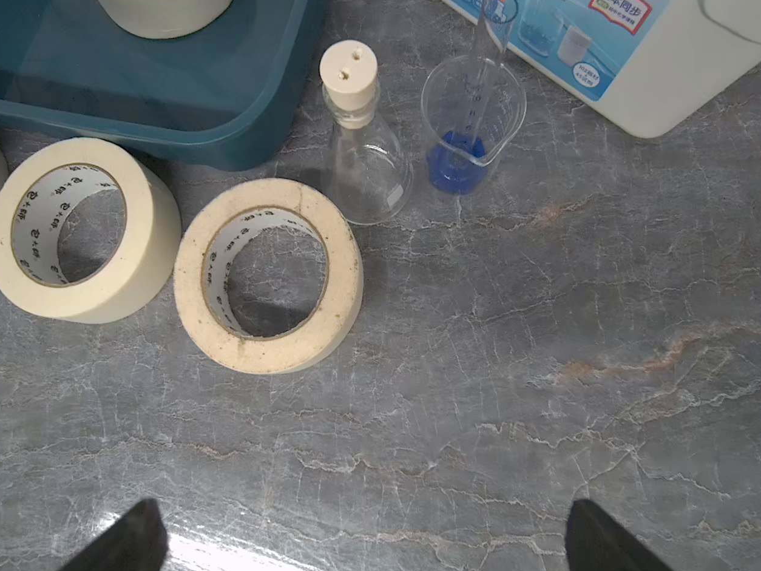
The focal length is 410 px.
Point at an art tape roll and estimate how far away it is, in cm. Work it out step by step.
Pixel: (257, 206)
Edges: (268, 178), (268, 373)
Span in pixels = 373 - 178 = 195 px
Physical span ≈ 11.6 cm
Depth = focal length × physical span / span in pixels = 410 × 11.6 / 195 = 24.4 cm
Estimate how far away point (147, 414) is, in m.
0.28
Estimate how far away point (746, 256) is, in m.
0.27
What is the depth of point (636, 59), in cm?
23.5
